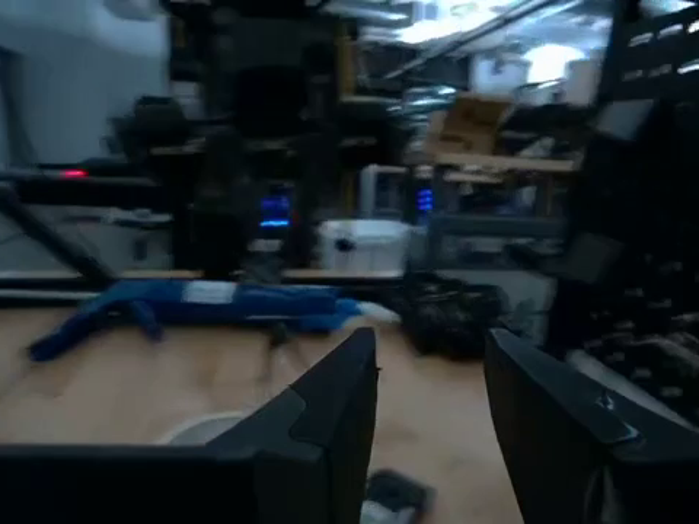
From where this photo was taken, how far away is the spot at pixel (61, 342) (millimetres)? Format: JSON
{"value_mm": 510}
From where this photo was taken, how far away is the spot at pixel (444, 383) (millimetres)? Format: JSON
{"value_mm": 477}
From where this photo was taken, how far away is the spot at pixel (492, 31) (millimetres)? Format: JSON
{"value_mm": 4750}
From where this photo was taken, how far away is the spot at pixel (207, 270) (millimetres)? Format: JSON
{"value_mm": 686}
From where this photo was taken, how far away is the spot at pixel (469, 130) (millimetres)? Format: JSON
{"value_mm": 2154}
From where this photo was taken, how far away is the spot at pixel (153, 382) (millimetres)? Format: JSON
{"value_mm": 460}
